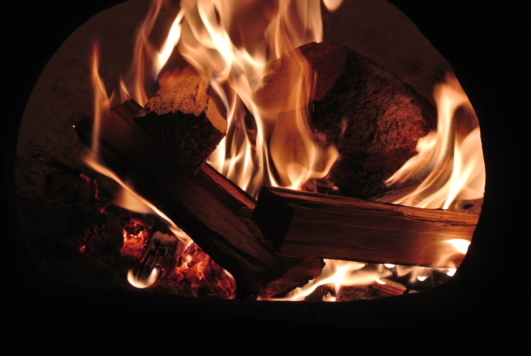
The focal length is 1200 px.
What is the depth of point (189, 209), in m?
1.181
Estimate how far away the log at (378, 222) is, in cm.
125.6
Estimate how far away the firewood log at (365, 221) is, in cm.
125.6
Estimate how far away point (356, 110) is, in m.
1.325
